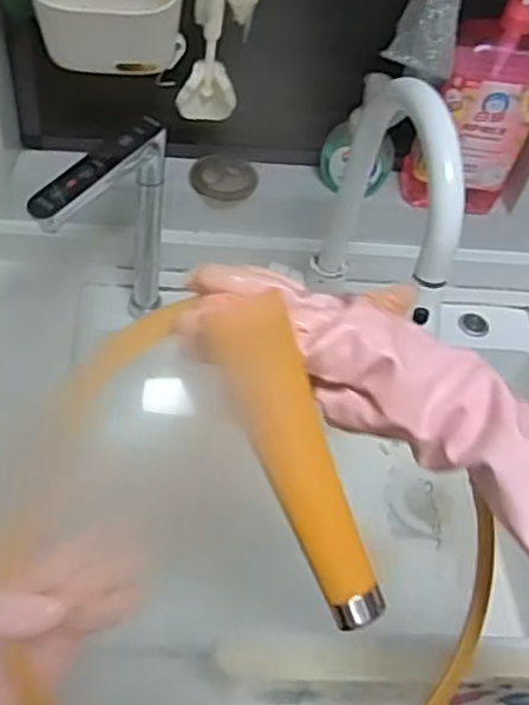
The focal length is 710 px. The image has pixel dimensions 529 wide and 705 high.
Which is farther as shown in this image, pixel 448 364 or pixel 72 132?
pixel 72 132

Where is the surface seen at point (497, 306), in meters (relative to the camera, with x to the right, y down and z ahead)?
(0.315, -0.064, 0.988)

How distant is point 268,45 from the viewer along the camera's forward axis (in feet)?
2.66

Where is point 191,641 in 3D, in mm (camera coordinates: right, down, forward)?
(-63, 244, 608)

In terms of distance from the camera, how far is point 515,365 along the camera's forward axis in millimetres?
918

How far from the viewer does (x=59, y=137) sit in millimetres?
862

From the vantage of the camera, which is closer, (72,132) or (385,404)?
(385,404)

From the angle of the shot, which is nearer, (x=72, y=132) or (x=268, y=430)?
(x=268, y=430)

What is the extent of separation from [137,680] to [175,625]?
52mm

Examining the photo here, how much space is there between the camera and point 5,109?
2.614 ft

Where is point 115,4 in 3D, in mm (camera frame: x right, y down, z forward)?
(-162, -378, 740)

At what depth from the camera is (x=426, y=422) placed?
15.19 inches

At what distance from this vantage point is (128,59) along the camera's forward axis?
72.2 cm

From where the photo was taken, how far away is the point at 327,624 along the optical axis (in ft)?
2.05

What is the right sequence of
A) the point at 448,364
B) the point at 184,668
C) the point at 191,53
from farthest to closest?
the point at 191,53 > the point at 184,668 > the point at 448,364

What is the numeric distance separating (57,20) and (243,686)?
2.123 ft

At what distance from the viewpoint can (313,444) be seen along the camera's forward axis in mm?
360

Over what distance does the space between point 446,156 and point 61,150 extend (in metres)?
0.52

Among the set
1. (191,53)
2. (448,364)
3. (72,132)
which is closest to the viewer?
(448,364)

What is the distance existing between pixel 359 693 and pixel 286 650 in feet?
0.23

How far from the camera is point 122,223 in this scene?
34.50 inches

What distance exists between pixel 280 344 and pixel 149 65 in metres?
0.50

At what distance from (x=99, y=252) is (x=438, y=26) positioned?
469 millimetres
